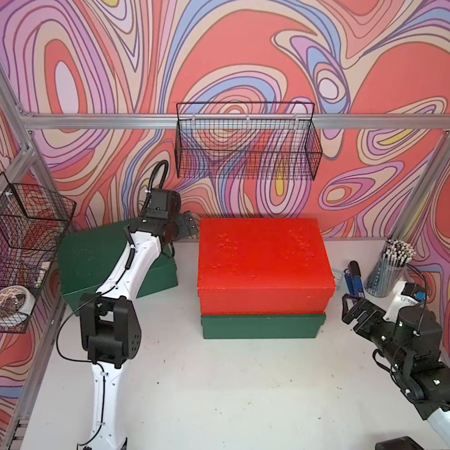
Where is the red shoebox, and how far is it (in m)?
(243, 268), 0.830 m
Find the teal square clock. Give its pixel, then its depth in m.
(339, 281), 1.079 m
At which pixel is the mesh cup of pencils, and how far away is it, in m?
(385, 277), 1.004 m
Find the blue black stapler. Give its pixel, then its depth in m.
(352, 276), 1.076 m
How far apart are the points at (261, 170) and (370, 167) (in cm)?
34.0
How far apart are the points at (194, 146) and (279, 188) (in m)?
0.312
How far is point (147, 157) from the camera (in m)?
1.016
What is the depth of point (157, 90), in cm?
87.6
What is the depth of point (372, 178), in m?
1.080
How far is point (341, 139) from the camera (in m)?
0.983
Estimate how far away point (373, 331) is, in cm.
66.9
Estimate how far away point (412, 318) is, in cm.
56.0
